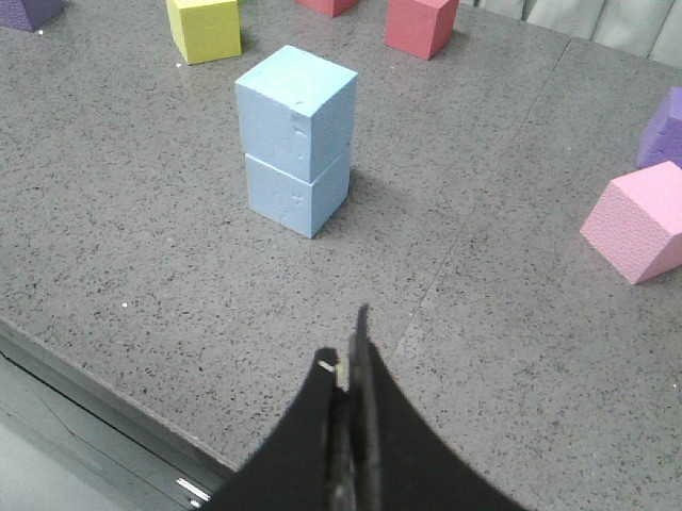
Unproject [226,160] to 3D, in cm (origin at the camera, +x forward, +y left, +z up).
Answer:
(47.2, 10.0, 7.5)

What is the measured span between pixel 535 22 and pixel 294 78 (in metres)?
0.464

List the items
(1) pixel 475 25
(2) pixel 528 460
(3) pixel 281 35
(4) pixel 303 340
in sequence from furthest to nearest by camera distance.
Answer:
(1) pixel 475 25
(3) pixel 281 35
(4) pixel 303 340
(2) pixel 528 460

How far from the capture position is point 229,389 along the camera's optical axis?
33.2cm

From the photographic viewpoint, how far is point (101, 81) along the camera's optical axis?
53.5 centimetres

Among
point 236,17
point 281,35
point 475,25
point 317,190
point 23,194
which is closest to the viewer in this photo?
point 317,190

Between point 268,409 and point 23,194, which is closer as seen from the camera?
point 268,409

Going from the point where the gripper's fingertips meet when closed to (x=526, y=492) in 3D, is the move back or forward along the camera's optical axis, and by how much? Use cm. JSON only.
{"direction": "forward", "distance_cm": 18.6}

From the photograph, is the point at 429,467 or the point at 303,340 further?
the point at 303,340

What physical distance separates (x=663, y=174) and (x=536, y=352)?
0.574 ft

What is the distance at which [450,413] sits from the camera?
1.084 ft

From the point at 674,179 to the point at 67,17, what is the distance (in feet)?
2.100

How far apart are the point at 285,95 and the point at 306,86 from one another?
0.056 ft

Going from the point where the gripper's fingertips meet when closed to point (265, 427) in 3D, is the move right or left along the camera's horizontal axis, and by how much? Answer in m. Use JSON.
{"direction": "left", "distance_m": 0.046}

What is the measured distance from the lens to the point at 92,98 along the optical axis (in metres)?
0.516

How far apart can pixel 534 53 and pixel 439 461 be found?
64.9cm

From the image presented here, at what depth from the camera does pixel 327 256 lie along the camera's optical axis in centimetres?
40.6

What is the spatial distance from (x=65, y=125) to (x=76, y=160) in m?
0.053

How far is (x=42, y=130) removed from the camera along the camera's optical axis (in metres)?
0.481

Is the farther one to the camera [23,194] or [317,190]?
[23,194]

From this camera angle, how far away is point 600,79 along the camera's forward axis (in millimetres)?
599

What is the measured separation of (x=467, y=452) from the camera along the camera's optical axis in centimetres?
31.5

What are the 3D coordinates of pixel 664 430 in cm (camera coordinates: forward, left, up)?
(33.2, -20.5, -11.8)

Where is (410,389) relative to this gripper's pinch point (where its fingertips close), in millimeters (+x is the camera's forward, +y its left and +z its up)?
(223, -44, -62)

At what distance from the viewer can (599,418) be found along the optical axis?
0.334 metres

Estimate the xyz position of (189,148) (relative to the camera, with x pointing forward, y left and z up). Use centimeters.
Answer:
(47.8, 13.5, 8.6)

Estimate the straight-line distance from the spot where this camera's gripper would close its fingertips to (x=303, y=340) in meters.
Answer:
0.245
